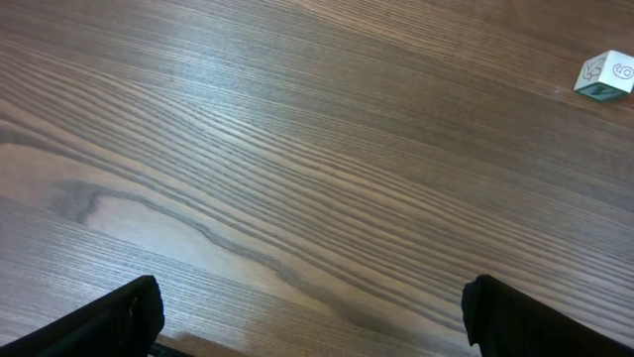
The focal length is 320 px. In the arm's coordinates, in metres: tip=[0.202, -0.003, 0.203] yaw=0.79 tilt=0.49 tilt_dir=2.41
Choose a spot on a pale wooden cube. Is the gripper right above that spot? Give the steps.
Pale wooden cube: at (606, 75)
Going straight down, the gripper lands at: (323, 222)
Offset right in the picture: about 0.246 m
Offset up in the picture: about 0.133 m
Picture right, in the arm's axes = (cos(yaw), sin(yaw)) = (cos(0.79), sin(0.79)) = (0.704, 0.710)
Picture up, in the arm's axes = (-sin(yaw), cos(yaw)) = (-0.710, 0.704)
Move = offset right * picture right + offset up * picture up = 0.246 * (0.704, 0.710) + 0.133 * (-0.710, 0.704) = (0.079, 0.268) m
New position = tip + move = (0.202, -0.003) + (0.079, 0.268) = (0.281, 0.265) m
Length of the move = sqrt(0.079^2 + 0.268^2) = 0.279 m
Lined up (within 0.02 m)? 0.279 >= 0.02, so no
